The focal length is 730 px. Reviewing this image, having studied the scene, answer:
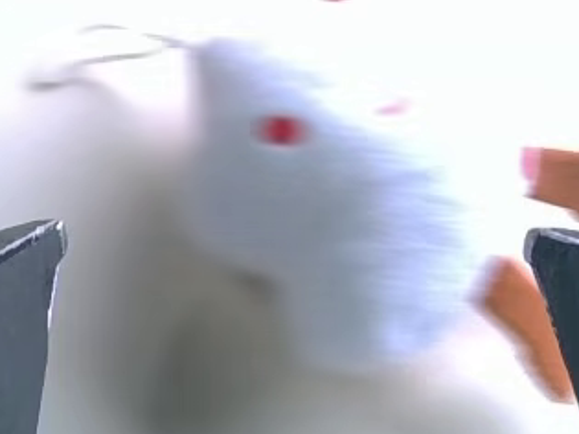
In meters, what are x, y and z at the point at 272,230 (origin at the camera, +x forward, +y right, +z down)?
(0.126, -0.003, 0.002)

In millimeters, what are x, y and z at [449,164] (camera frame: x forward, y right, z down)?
(122, 26, -9)

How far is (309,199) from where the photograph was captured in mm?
123

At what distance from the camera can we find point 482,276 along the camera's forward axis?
0.423 ft

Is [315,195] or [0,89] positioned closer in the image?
[315,195]

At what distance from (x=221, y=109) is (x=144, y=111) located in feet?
0.138

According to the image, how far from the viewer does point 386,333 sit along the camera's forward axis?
0.402ft

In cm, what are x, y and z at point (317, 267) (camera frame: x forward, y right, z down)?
(12.4, 0.5, 0.8)

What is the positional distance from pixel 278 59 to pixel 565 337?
0.064 metres

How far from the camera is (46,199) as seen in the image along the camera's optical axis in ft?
0.496

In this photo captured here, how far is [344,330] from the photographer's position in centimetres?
12.4

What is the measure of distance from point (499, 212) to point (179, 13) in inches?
3.86

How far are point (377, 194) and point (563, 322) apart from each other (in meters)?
0.034

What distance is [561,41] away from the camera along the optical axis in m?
0.208

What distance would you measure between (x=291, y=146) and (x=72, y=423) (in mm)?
64

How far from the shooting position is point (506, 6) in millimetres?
210

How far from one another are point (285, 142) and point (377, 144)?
0.051 ft

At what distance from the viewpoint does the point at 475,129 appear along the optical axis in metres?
0.126

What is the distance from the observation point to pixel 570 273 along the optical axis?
101 mm

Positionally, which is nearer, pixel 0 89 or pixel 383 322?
pixel 383 322
